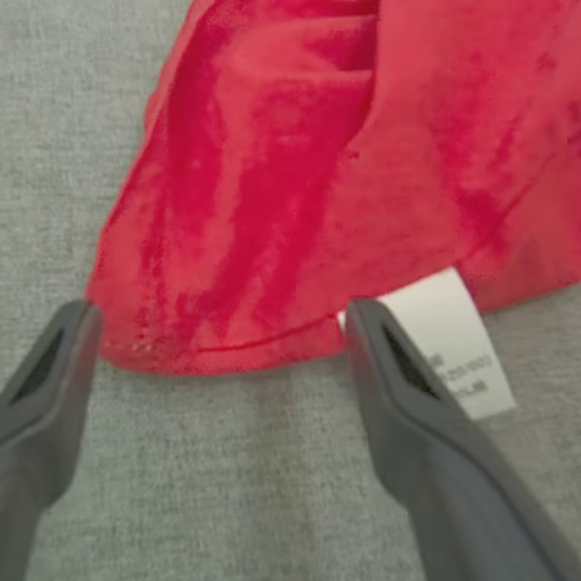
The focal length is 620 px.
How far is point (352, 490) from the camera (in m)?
0.118
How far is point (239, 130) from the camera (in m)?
0.129
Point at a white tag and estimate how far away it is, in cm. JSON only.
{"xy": [457, 344], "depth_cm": 11.7}
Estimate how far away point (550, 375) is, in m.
0.137
